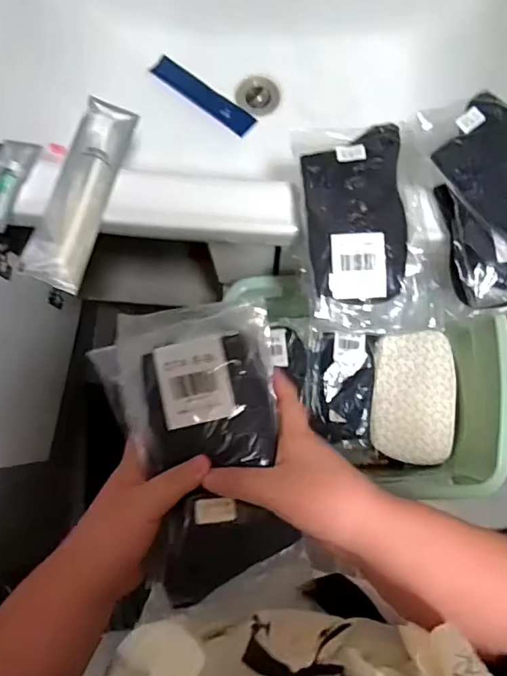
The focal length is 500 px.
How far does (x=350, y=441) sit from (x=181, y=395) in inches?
17.47

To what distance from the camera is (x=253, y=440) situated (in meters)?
0.337

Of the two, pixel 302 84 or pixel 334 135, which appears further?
pixel 302 84

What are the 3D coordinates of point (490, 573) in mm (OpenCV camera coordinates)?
(128, 127, 272)

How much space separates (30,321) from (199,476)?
22.75 inches

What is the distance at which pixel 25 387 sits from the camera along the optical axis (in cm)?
80.2

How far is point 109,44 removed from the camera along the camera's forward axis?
2.163ft

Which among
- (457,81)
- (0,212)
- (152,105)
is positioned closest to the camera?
(0,212)

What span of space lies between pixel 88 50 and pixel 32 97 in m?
0.106

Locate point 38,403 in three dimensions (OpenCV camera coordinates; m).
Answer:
(-0.370, 0.113, 0.855)

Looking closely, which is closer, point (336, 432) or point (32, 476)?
point (336, 432)

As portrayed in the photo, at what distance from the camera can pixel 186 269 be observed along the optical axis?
3.168 feet

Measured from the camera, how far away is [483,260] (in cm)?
43.3

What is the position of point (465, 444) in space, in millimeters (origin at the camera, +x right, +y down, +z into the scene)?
(302, 152, 715)

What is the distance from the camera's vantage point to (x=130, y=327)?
369 mm

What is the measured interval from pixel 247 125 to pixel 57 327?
497 millimetres

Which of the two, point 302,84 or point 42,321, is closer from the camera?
point 302,84

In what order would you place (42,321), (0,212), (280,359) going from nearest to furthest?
1. (0,212)
2. (280,359)
3. (42,321)

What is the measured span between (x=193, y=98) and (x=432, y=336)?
47.7 cm

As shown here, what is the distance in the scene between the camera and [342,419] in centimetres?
73.2

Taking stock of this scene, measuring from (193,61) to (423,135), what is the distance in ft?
1.281

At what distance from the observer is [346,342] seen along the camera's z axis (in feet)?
2.467

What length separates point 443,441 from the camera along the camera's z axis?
715 millimetres
